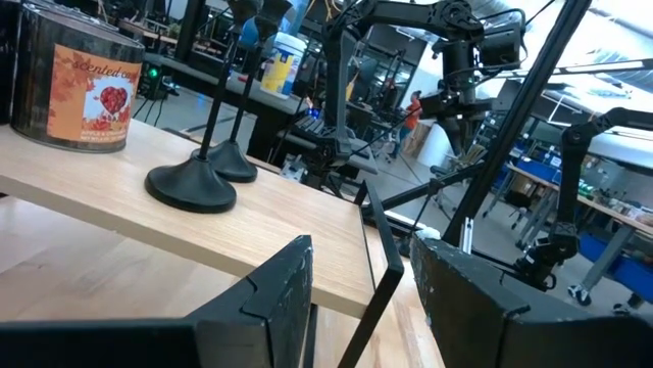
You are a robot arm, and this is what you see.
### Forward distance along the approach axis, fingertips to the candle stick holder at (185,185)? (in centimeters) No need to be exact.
14 centimetres.

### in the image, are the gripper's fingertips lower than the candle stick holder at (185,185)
Yes.

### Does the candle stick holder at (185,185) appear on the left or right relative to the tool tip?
Left.

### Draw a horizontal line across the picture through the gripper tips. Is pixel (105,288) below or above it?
Below.

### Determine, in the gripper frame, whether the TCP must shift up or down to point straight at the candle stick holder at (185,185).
Down.

